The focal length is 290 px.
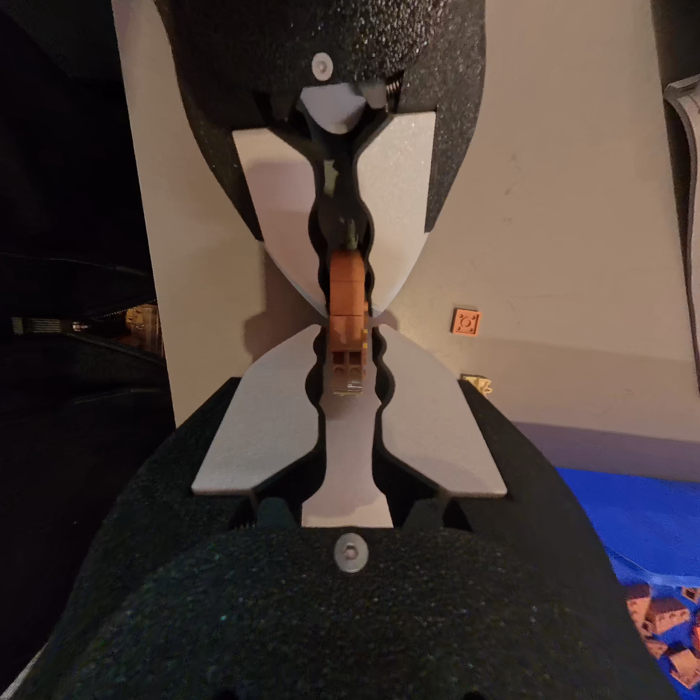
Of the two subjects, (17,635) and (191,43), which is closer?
(191,43)

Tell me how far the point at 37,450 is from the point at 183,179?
172 millimetres

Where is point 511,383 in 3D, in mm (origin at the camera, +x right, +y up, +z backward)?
(110, -23, -200)

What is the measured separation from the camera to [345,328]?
5.47 inches

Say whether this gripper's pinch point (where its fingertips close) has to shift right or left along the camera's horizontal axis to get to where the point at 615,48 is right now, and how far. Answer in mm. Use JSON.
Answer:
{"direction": "right", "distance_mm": 151}

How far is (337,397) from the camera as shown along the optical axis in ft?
0.660

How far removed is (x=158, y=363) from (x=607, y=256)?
1.033 feet

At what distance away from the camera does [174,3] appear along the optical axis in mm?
80

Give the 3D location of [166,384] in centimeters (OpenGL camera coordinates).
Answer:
(-14.1, -2.6, -22.6)

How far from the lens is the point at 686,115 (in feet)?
0.536

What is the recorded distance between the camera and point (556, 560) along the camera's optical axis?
0.172ft

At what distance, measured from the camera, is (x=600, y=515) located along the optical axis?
0.476 ft

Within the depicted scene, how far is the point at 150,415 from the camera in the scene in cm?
21.9

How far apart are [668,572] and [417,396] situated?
0.390 feet

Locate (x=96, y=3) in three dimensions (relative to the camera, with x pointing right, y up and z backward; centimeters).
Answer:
(-20.9, 28.6, -24.3)

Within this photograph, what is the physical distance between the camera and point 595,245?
185mm

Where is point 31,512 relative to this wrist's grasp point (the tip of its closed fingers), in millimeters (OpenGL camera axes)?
(-170, -96, -13)

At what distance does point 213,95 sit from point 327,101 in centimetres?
4.0

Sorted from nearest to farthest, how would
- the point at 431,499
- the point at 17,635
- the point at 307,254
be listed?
1. the point at 431,499
2. the point at 307,254
3. the point at 17,635

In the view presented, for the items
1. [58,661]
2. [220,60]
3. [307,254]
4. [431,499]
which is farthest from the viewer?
[307,254]

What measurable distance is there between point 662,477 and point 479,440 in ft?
0.803

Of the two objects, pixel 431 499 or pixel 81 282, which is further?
pixel 81 282

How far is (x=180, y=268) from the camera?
0.613 feet

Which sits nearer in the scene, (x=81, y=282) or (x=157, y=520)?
(x=157, y=520)

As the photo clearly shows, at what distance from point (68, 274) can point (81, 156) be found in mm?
74

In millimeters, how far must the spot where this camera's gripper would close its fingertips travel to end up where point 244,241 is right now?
97

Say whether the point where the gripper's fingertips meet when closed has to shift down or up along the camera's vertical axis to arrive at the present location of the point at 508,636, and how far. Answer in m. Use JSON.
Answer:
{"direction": "down", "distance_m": 0.050}
